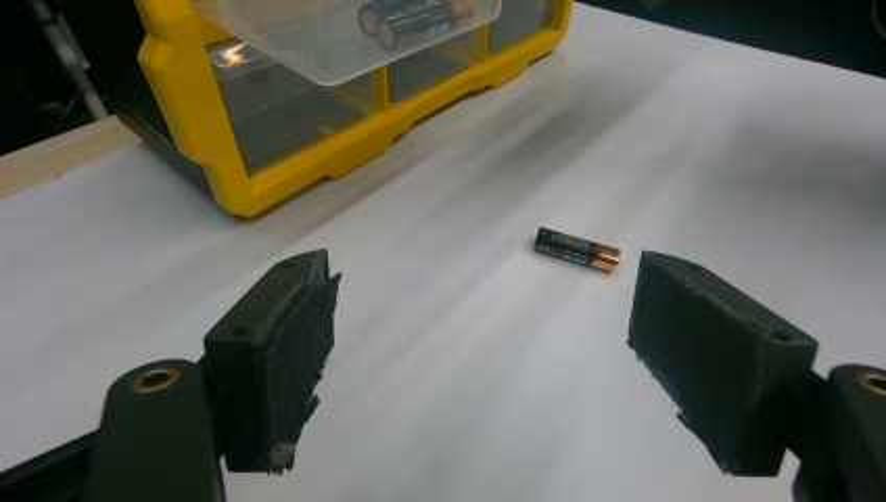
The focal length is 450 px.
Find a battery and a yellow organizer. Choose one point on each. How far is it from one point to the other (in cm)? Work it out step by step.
Battery: pixel (592, 256), depth ~ 26.7 cm
Yellow organizer: pixel (274, 130), depth ~ 27.3 cm
Difference across the image ~ 20.4 cm
Depth difference = 27.3 - 26.7 = 0.6 cm
Distance = sqrt(difference across the image**2 + depth difference**2) = sqrt(20.4**2 + 0.6**2) = 20.4 cm
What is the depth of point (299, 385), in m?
0.081
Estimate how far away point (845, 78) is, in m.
0.472
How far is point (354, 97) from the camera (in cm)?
31.3
